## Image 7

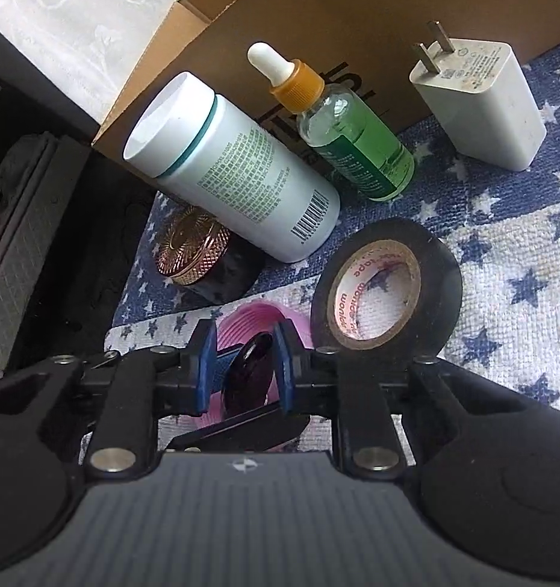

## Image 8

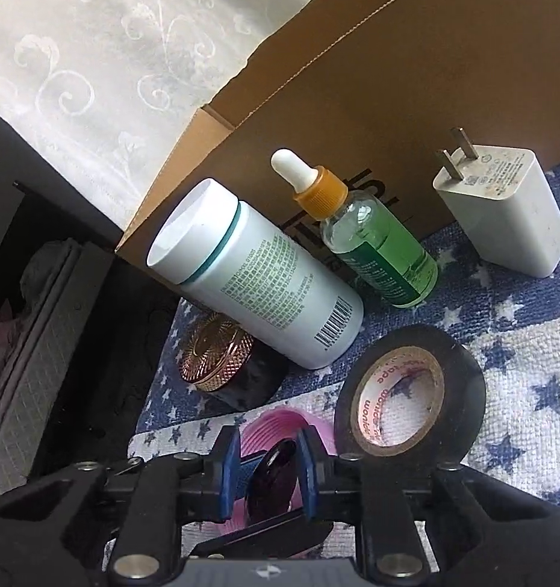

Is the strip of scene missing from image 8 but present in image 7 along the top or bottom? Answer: bottom
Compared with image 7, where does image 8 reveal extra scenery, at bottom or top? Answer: top
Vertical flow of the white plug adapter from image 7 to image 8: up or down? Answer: down
